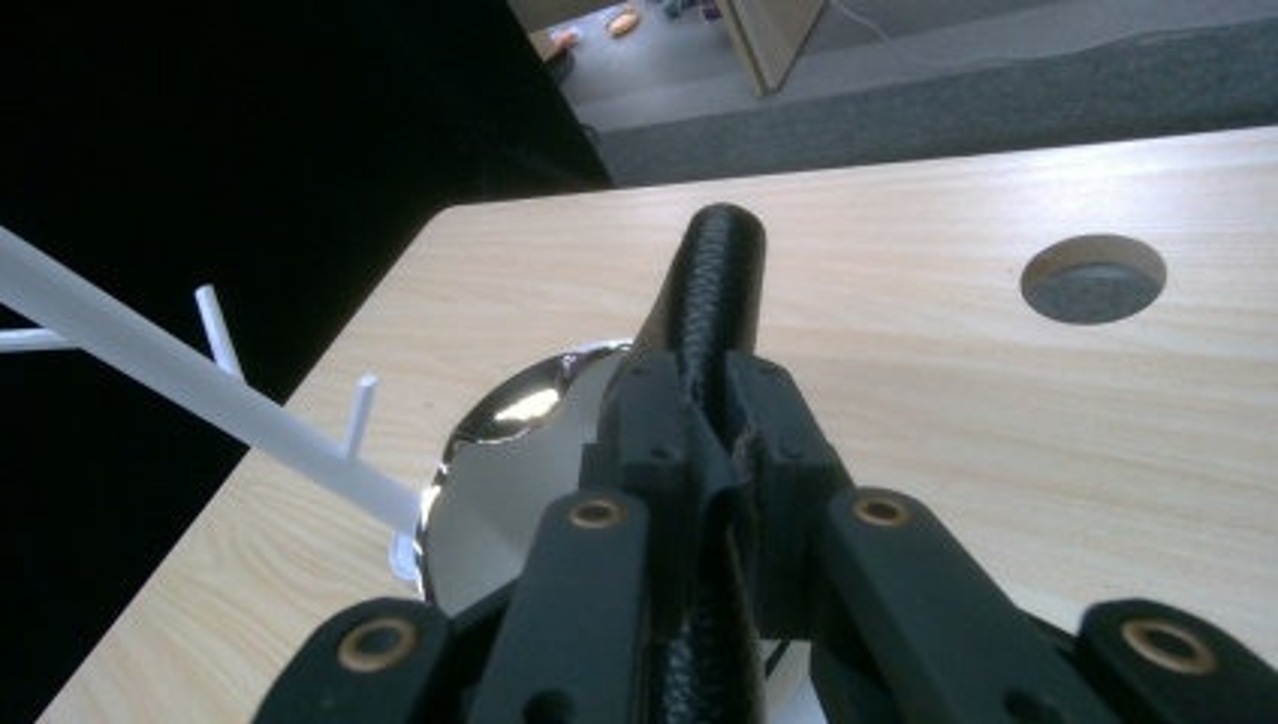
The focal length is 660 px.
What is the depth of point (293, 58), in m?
1.010
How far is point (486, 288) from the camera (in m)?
0.509
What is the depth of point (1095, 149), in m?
0.314
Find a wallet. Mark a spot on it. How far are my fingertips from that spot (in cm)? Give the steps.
Where the fingertips would meet: at (689, 400), depth ~ 11.2 cm
Wallet: at (709, 303), depth ~ 14.7 cm
Forward = object depth - fingertip depth = 14.7 - 11.2 = 3.5 cm
Right of the fingertips ~ 0.7 cm
Down from the fingertips ~ -2.0 cm
Straight-line distance = sqrt(forward**2 + right**2 + down**2) = sqrt(3.5**2 + 0.7**2 + (-2.0)**2) = 4.1 cm
